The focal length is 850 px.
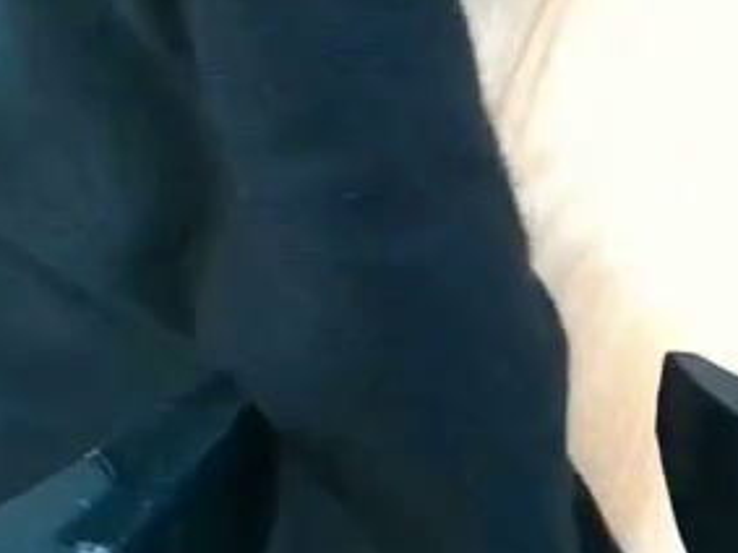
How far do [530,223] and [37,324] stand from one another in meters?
0.088

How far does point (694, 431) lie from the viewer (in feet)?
0.302

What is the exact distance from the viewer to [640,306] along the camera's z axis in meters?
0.143

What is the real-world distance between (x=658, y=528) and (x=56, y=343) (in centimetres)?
10.8

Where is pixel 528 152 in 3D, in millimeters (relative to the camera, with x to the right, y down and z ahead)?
(28, -22, 148)

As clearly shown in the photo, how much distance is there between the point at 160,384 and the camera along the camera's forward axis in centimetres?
14.3

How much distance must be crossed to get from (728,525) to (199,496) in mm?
52

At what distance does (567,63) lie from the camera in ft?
0.480

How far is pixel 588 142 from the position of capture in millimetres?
146

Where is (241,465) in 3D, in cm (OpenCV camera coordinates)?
(-1.3, 1.9, 8.4)

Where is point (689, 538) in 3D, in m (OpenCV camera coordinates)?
(0.035, 0.029, 0.094)

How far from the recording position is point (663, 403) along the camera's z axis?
0.332 feet

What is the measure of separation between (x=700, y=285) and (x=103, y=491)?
4.23 inches

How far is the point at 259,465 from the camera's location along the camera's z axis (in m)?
0.091

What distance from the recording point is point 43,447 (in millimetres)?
151

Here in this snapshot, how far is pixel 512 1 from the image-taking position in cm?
14.9

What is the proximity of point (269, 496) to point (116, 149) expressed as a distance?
6.2 cm
